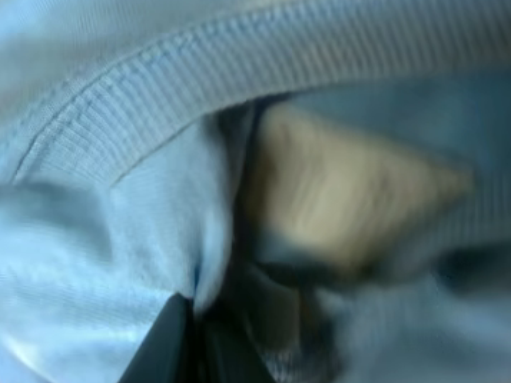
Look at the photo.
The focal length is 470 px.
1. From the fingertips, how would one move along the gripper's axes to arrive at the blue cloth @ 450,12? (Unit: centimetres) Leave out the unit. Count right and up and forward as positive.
5.1, 5.8, 2.4
